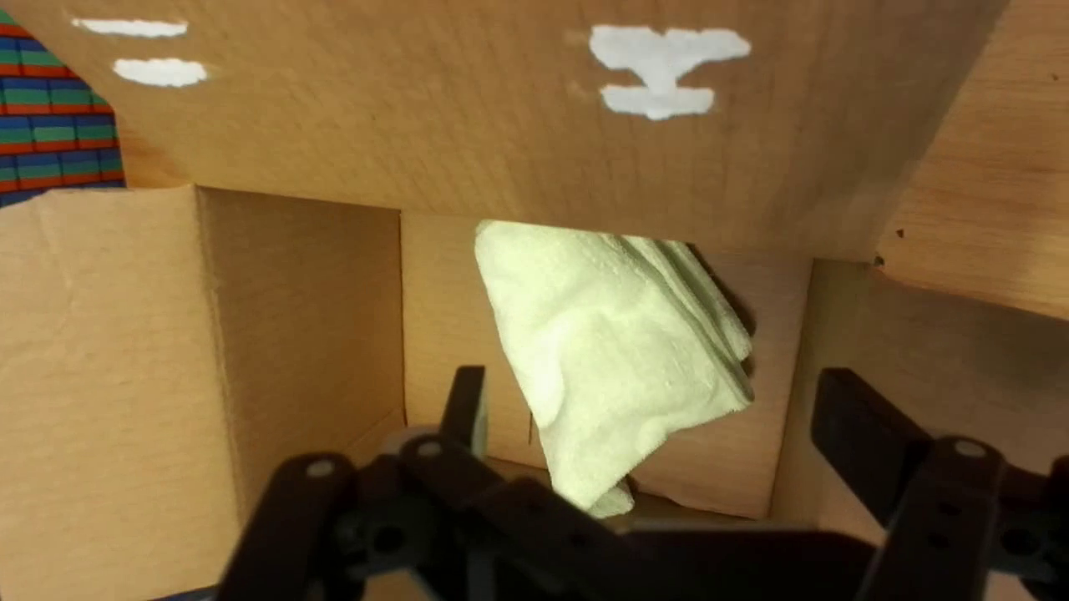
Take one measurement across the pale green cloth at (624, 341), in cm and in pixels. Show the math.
Actual span ≈ 15.2 cm
Opposite edges: (517, 380), (743, 300)
Span in pixels = √((743 − 517)² + (380 − 300)²) = 240 px
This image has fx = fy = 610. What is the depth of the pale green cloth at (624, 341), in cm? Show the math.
Depth = focal length × actual span ÷ span in pixels = 610 × 15.2 ÷ 240 = 38.6 cm
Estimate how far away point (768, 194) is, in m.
0.173
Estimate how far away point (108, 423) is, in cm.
29.2
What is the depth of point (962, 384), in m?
0.349
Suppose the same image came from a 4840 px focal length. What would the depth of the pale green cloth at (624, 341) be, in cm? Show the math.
Depth = focal length × actual span ÷ span in pixels = 4840 × 15.2 ÷ 240 = 306.5 cm
